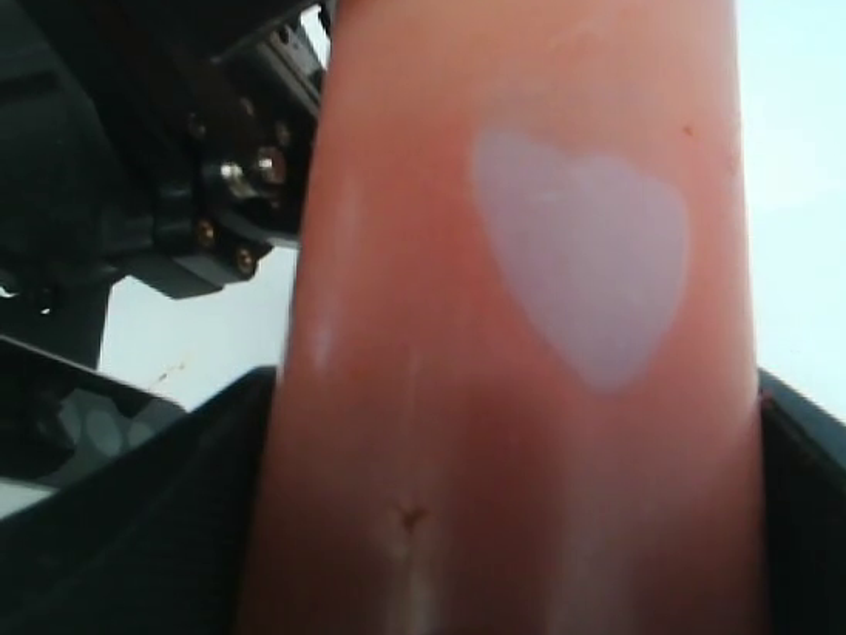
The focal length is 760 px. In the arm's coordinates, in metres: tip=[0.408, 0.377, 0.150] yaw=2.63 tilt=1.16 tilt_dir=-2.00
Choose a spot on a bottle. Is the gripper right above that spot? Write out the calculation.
Bottle: at (510, 371)
Spot straight below the gripper: (502, 461)
Offset right in the picture ≈ 0.007 m
Offset up in the picture ≈ -0.012 m, after correcting for the viewing angle (in raw pixels, the point is above the landing spot)
Picture right, in the arm's axes = (cos(yaw), sin(yaw)) = (cos(2.63), sin(2.63)) = (-0.872, 0.490)
Picture up, in the arm's axes = (-sin(yaw), cos(yaw)) = (-0.490, -0.872)
Move = offset right × picture right + offset up × picture up = 0.007 × (-0.872, 0.490) + (-0.012) × (-0.490, -0.872) = (0.000, 0.014) m
Goal = tip + move = (0.408, 0.377) + (0.000, 0.014) = (0.408, 0.391) m
Distance to move = √(0.000² + 0.014²) = 0.014 m
Lined up (within 0.02 m)? 0.014 < 0.02, so yes
